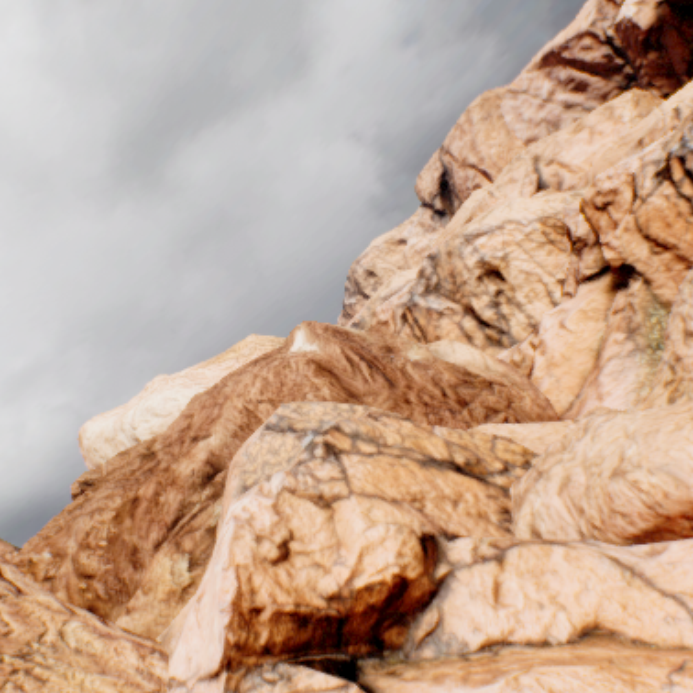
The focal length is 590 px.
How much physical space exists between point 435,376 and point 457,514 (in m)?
11.4

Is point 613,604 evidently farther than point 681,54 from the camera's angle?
No

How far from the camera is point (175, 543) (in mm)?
16641

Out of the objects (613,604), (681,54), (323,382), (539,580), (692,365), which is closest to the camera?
(613,604)

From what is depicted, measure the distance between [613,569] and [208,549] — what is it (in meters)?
10.0

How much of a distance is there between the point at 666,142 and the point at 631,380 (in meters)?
12.5

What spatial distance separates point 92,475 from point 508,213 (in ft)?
127

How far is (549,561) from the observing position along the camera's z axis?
40.1 ft

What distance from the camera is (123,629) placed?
15.5m

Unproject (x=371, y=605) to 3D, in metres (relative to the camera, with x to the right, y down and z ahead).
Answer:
(0.42, 5.11, 12.11)

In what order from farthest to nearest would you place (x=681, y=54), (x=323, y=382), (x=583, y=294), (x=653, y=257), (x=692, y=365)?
(x=681, y=54) > (x=583, y=294) > (x=653, y=257) > (x=323, y=382) > (x=692, y=365)

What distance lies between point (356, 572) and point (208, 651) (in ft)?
11.9

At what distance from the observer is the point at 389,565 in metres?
12.3

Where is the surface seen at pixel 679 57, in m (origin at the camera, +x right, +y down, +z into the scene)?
(36.24, -31.98, 66.37)

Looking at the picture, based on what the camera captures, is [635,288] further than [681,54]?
No

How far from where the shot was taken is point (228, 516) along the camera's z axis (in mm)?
14541

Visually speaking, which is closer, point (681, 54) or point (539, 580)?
point (539, 580)

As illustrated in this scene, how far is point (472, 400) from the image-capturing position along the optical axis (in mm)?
25549

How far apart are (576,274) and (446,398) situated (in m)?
18.1

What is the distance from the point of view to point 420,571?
1254cm

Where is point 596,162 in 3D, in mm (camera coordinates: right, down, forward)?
(23128, -17436, 56410)

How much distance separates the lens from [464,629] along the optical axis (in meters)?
12.0

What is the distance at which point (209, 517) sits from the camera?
57.9 ft
